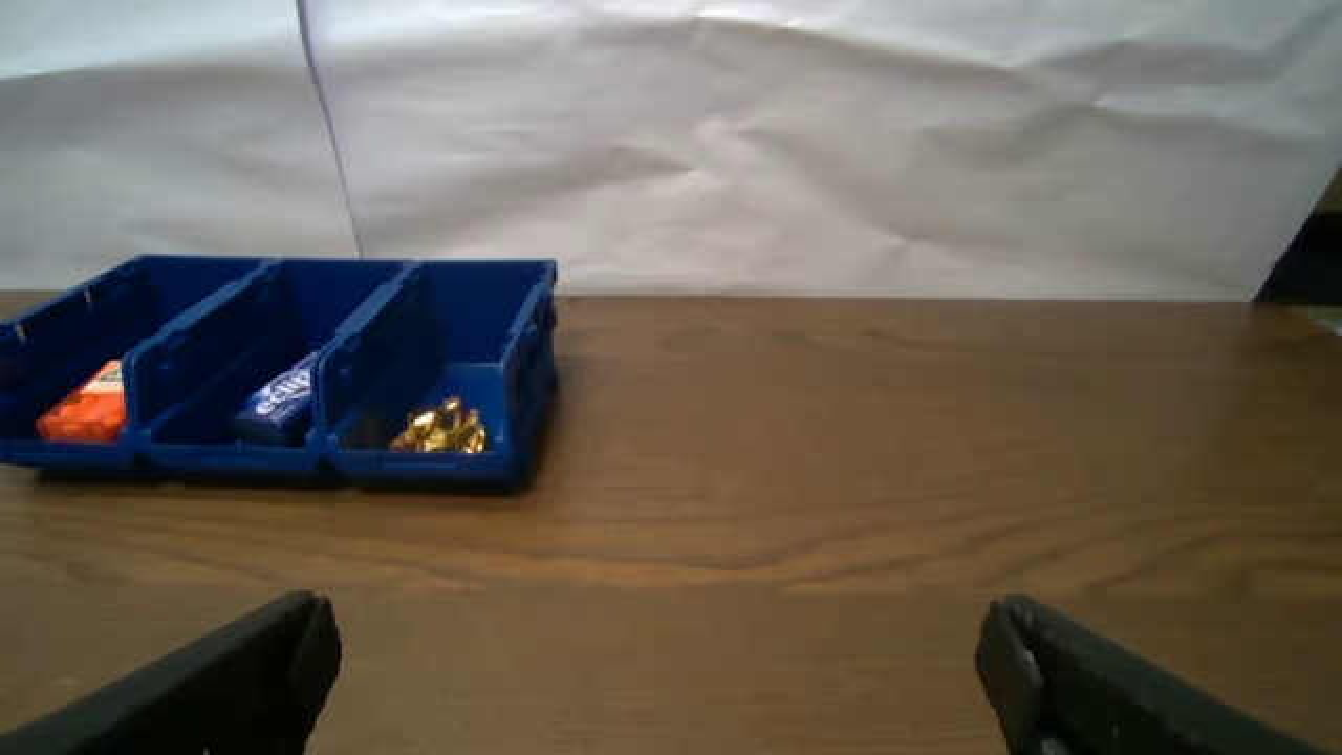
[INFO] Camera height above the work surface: 0.25 m.
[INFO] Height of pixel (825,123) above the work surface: 0.16 m.
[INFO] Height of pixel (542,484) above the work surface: 0.00 m.
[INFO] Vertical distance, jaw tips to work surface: 0.17 m.
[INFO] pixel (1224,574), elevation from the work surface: 0.00 m.
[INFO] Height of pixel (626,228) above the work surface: 0.07 m.
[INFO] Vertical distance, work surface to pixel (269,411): 0.05 m.
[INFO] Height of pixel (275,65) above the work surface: 0.20 m.
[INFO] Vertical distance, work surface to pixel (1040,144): 0.14 m.
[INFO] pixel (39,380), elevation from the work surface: 0.05 m.
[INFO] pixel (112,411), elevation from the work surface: 0.04 m.
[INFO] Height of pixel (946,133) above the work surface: 0.15 m.
